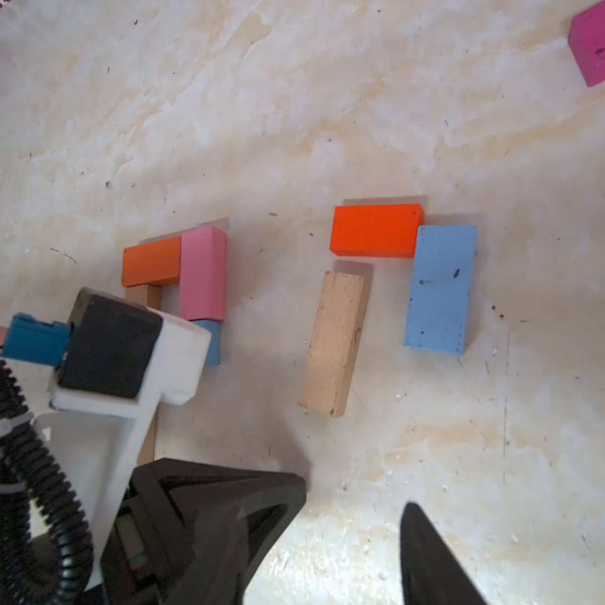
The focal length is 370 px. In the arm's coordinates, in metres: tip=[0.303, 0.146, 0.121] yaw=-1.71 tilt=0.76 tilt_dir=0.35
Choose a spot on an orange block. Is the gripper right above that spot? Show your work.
Orange block: pixel (375, 231)
Spot straight below the gripper: (403, 465)
Gap right in the picture ≈ -0.009 m
Gap up in the picture ≈ 0.119 m
Picture right, in the arm's axes = (cos(yaw), sin(yaw)) = (cos(-1.71), sin(-1.71)) = (-0.139, -0.990)
Picture up, in the arm's axes = (-sin(yaw), cos(yaw)) = (0.990, -0.139)
Move = gap right × picture right + gap up × picture up = -0.009 × (-0.139, -0.990) + 0.119 × (0.990, -0.139) = (0.119, -0.008) m
New position = tip + move = (0.303, 0.146) + (0.119, -0.008) = (0.422, 0.138) m
Distance to move = √(0.119² + (-0.008)²) = 0.119 m
Lined up (within 0.02 m)? 0.119 ≥ 0.02, so no
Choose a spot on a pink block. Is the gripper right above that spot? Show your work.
Pink block: pixel (200, 304)
Spot straight below the gripper: (403, 465)
Gap right in the picture ≈ -0.131 m
Gap up in the picture ≈ 0.091 m
Picture right, in the arm's axes = (cos(yaw), sin(yaw)) = (cos(-1.71), sin(-1.71)) = (-0.139, -0.990)
Picture up, in the arm's axes = (-sin(yaw), cos(yaw)) = (0.990, -0.139)
Move = gap right × picture right + gap up × picture up = -0.131 × (-0.139, -0.990) + 0.091 × (0.990, -0.139) = (0.108, 0.117) m
New position = tip + move = (0.303, 0.146) + (0.108, 0.117) = (0.411, 0.263) m
Distance to move = √(0.108² + 0.117²) = 0.159 m
Lined up (within 0.02 m)? 0.159 ≥ 0.02, so no
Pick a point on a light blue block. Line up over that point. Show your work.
Light blue block: pixel (445, 252)
Spot straight below the gripper: (403, 465)
Gap right in the picture ≈ 0.028 m
Gap up in the picture ≈ 0.102 m
Picture right, in the arm's axes = (cos(yaw), sin(yaw)) = (cos(-1.71), sin(-1.71)) = (-0.139, -0.990)
Picture up, in the arm's axes = (-sin(yaw), cos(yaw)) = (0.990, -0.139)
Move = gap right × picture right + gap up × picture up = 0.028 × (-0.139, -0.990) + 0.102 × (0.990, -0.139) = (0.097, -0.042) m
New position = tip + move = (0.303, 0.146) + (0.097, -0.042) = (0.400, 0.104) m
Distance to move = √(0.097² + (-0.042)²) = 0.106 m
Already lined up (within 0.02 m)? 0.106 ≥ 0.02, so no
